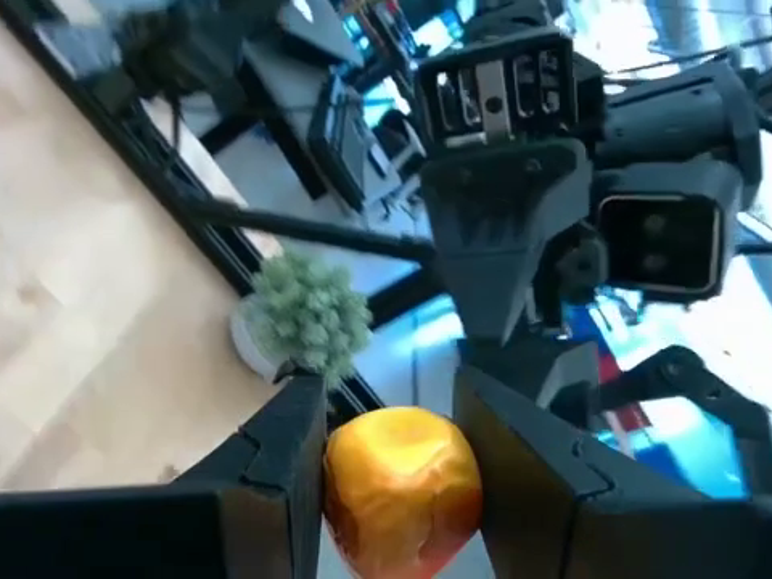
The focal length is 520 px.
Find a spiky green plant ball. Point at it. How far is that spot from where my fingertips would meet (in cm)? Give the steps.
Where the fingertips would meet: at (393, 385), depth ≈ 11.0 cm
Spiky green plant ball: at (311, 324), depth ≈ 50.1 cm
Ahead = object depth − fingertip depth = 50.1 − 11.0 = 39.1 cm
Right of the fingertips ≈ -4.3 cm
Down from the fingertips ≈ 0.9 cm
Distance = √(ahead² + right² + down²) = √(39.1² + (-4.3)² + 0.9²) = 39.3 cm
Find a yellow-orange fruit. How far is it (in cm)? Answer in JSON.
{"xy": [402, 500], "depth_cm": 8.4}
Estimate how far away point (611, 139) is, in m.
0.258
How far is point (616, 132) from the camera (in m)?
0.257
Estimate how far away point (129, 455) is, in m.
0.389
